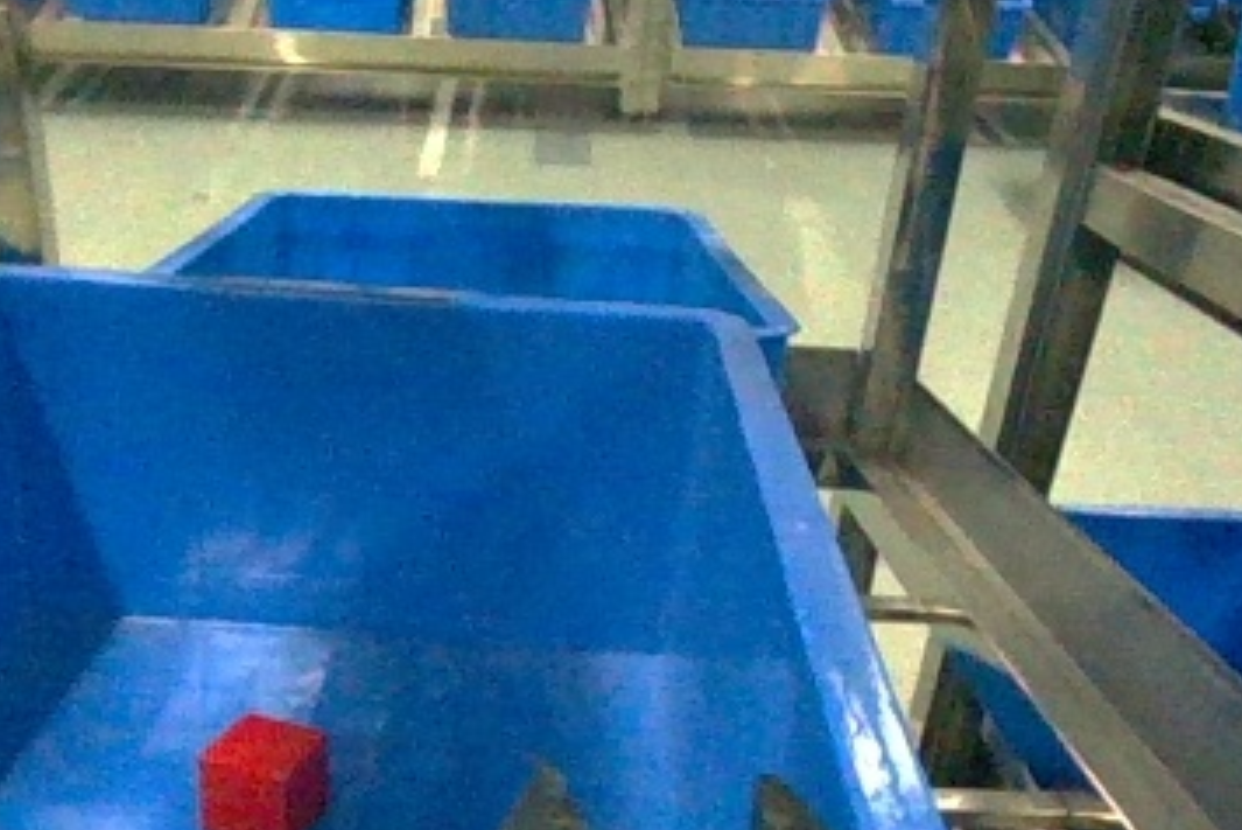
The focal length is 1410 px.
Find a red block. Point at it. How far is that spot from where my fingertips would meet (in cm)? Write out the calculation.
Where the fingertips would meet: pixel (650, 825), depth ~ 10.1 cm
Red block: pixel (264, 775), depth ~ 50.9 cm
Ahead = object depth - fingertip depth = 50.9 - 10.1 = 40.8 cm
Right of the fingertips ~ -10.3 cm
Down from the fingertips ~ 7.4 cm
Distance = sqrt(ahead**2 + right**2 + down**2) = sqrt(40.8**2 + (-10.3)**2 + 7.4**2) = 42.7 cm
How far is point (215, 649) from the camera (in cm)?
65.7
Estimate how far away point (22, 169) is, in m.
0.991
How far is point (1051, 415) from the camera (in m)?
1.019
